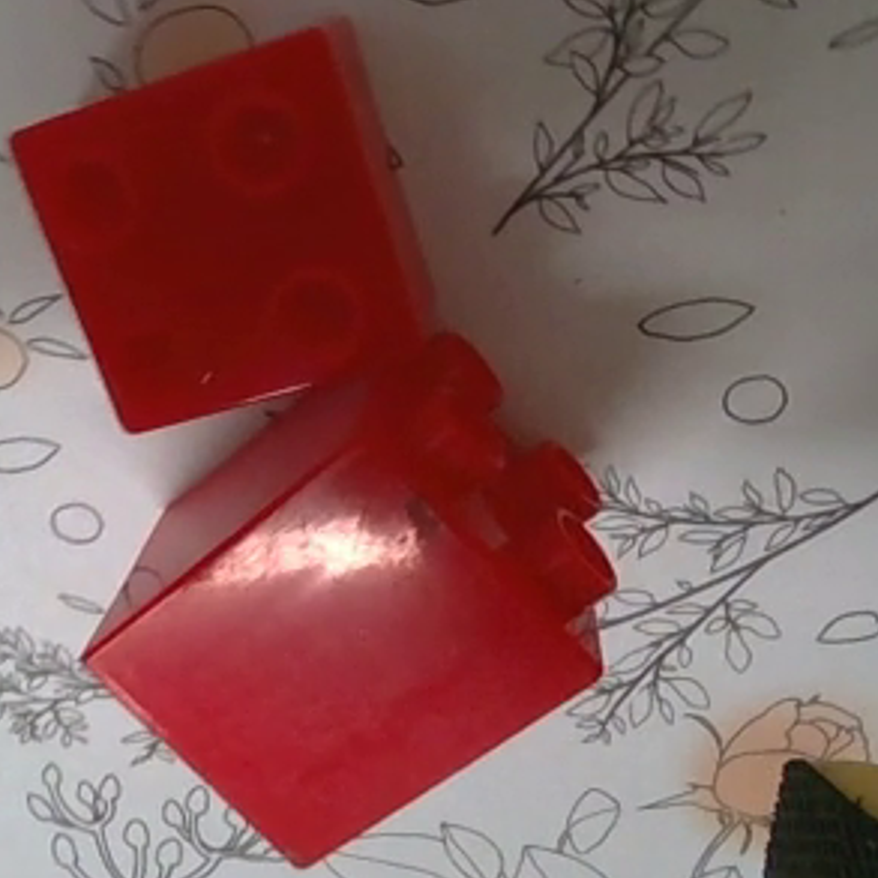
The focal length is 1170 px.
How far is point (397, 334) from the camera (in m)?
0.107
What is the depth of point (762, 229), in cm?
11.8
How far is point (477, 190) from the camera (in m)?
0.121
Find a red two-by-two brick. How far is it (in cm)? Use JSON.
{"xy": [355, 609], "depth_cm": 10.5}
